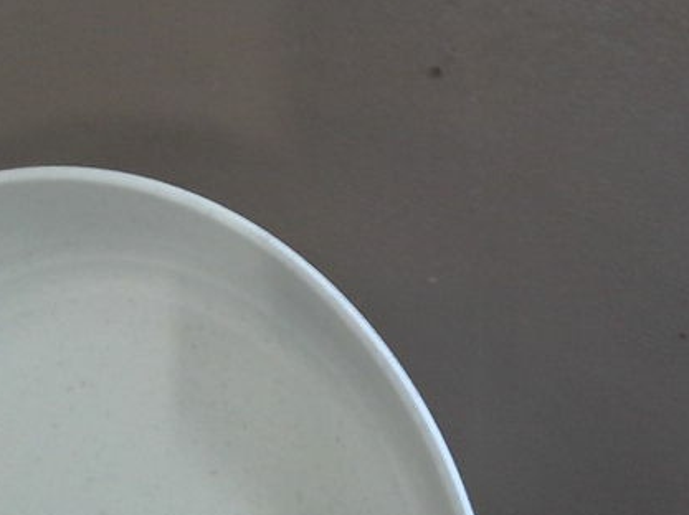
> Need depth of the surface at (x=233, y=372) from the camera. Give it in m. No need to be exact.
About 0.19 meters
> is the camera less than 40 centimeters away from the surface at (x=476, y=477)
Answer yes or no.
Yes
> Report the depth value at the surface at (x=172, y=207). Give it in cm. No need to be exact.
About 18 centimeters
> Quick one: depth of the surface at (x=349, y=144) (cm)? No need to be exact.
About 18 centimeters
